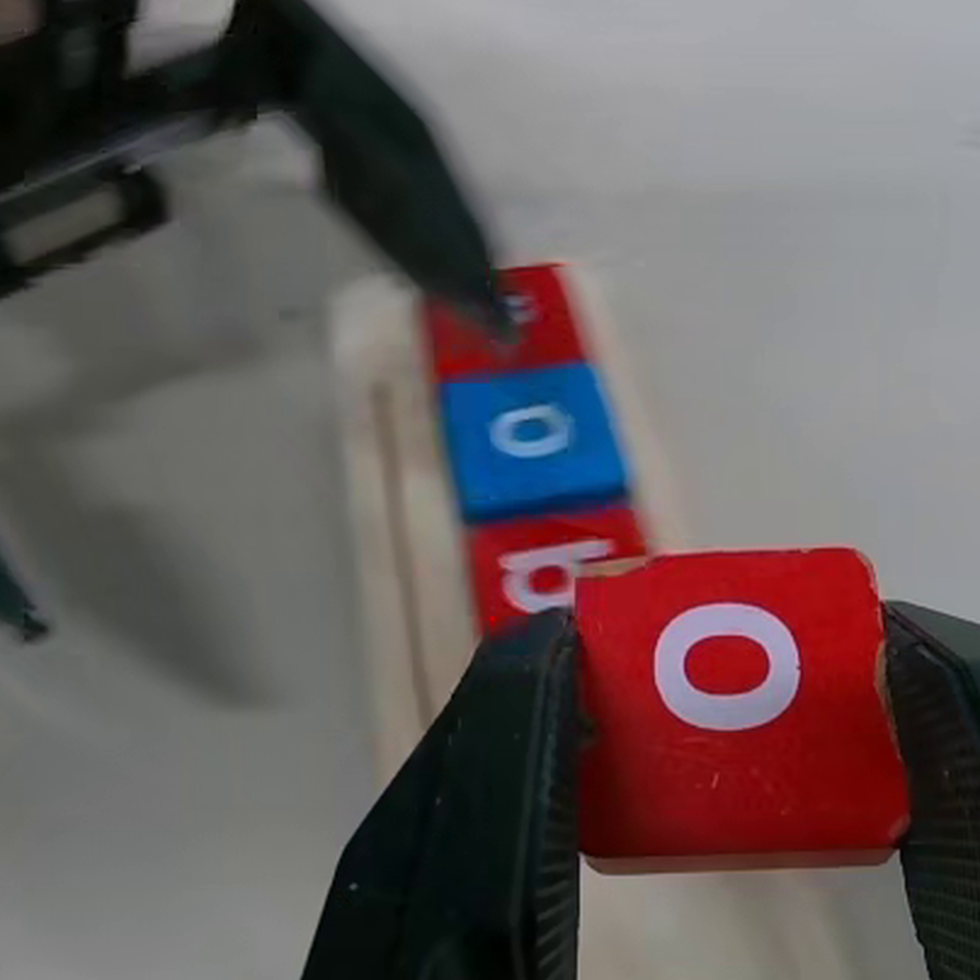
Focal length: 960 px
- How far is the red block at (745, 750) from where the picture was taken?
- 8.8 centimetres
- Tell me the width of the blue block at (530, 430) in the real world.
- 3.1 centimetres
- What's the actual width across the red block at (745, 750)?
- 2.8 centimetres
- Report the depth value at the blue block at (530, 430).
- 18.4 centimetres
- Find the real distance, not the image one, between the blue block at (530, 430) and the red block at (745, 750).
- 10.8 centimetres
